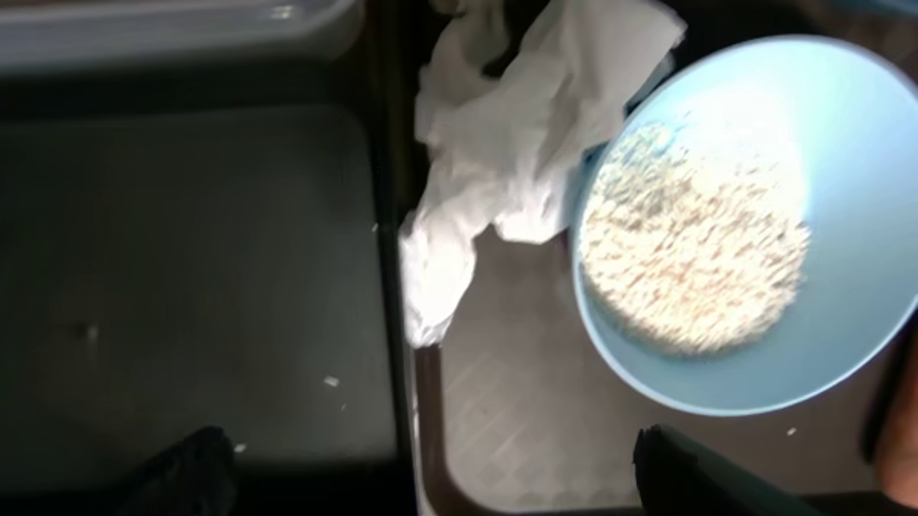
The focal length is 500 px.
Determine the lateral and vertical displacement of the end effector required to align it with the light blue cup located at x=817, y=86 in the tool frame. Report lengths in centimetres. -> 12.1 cm to the right, 5.8 cm up.
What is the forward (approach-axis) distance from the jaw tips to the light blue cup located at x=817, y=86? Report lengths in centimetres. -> 9.3 cm.
